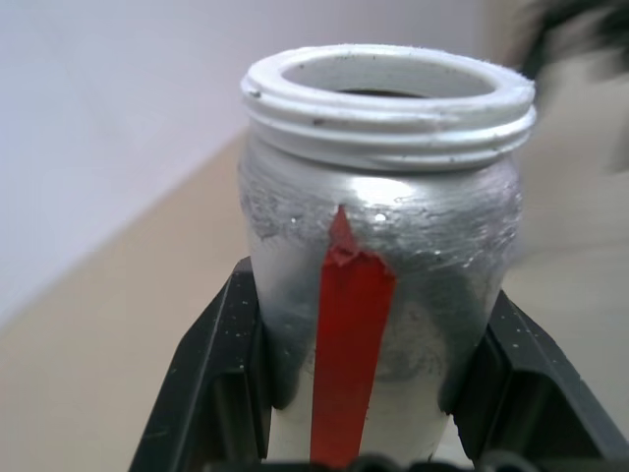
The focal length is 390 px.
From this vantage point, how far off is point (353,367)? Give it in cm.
6.0 centimeters
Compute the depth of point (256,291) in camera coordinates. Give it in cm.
7.2 centimeters
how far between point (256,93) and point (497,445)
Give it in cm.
7.0 centimeters
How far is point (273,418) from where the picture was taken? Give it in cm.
7.8 centimeters
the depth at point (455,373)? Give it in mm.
65 millimeters
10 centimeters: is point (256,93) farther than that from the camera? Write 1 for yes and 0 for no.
0
